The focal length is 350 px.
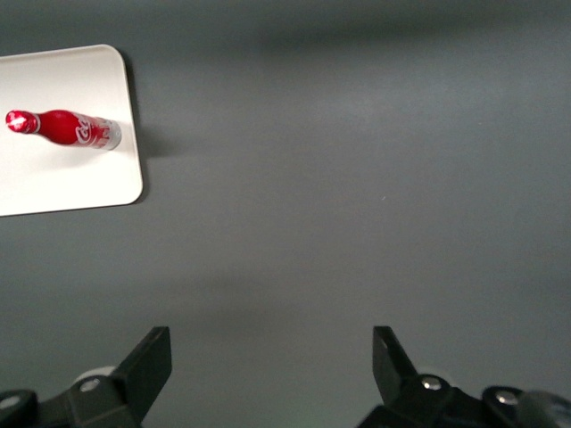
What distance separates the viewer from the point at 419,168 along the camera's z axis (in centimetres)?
56.9

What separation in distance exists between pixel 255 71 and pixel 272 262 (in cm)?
32.2

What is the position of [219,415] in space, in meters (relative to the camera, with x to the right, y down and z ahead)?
(-0.135, 0.383, 0.650)

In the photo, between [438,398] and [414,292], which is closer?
[438,398]

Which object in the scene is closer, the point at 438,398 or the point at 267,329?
the point at 438,398

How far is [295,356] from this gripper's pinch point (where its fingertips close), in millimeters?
514

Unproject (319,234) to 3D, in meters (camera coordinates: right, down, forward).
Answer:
(0.052, 0.034, 0.592)

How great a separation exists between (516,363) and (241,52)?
2.359ft

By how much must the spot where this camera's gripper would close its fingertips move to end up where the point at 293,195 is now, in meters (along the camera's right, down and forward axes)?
(0.017, -0.085, 0.431)

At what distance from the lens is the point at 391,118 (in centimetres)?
56.1

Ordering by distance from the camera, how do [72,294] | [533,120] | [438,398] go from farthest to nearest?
1. [72,294]
2. [533,120]
3. [438,398]

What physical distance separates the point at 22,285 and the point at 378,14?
786mm

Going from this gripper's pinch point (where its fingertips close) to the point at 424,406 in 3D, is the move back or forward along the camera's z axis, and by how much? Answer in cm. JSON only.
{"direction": "back", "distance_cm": 6.9}

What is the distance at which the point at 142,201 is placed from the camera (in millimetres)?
602

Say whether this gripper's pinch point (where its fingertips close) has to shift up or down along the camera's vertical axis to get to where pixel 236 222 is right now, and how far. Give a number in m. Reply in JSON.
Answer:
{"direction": "up", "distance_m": 0.039}

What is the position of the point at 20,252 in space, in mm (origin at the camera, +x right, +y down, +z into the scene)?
(-495, 71, 625)

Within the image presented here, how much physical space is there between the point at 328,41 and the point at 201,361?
60.4 centimetres

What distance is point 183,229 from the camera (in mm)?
604

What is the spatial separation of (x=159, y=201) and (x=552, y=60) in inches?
26.84

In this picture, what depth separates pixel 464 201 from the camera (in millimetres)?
572

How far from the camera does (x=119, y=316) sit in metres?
0.632

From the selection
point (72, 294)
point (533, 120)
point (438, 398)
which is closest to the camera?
point (438, 398)

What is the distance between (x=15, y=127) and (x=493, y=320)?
0.769 meters

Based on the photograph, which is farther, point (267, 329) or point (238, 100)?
point (267, 329)

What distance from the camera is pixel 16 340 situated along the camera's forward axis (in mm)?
649

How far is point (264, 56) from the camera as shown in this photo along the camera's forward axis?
55.8cm

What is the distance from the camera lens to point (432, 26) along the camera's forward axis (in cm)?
53.8
